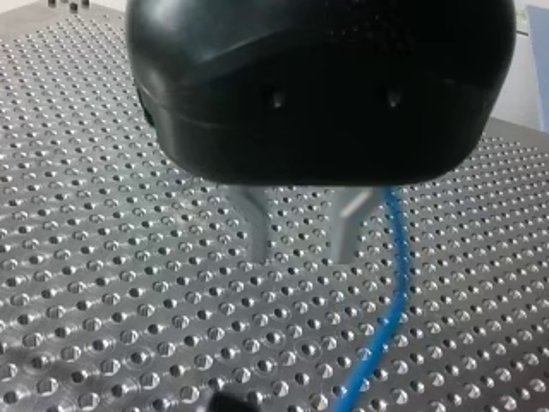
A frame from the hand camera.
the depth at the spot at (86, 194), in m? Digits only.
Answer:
0.351
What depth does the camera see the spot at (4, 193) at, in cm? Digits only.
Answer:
33.2
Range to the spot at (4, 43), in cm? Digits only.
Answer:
52.6
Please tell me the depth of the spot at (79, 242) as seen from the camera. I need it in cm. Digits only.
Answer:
30.8
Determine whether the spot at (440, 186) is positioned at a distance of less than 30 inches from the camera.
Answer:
yes
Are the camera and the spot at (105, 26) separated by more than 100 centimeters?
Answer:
no
